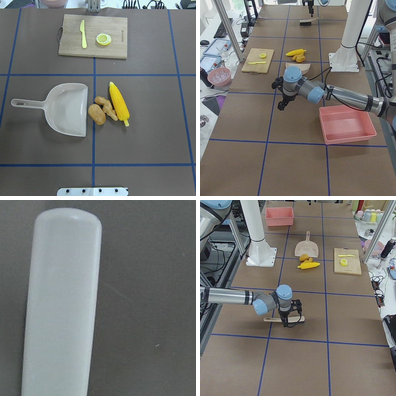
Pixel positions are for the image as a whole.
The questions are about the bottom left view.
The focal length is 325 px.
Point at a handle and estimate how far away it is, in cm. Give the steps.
Pixel: (59, 347)
Endpoints: (24, 345), (91, 350)
Apparent size = √((91 - 24)² + (350 - 345)²) = 67 px
Physical size ≈ 4.3 cm
Distance from the camera = focal length · physical size / apparent size = 325 · 4.3 / 67 = 20.9 cm
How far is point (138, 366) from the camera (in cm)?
23.9
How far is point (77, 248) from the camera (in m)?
0.184
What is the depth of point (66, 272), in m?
0.186
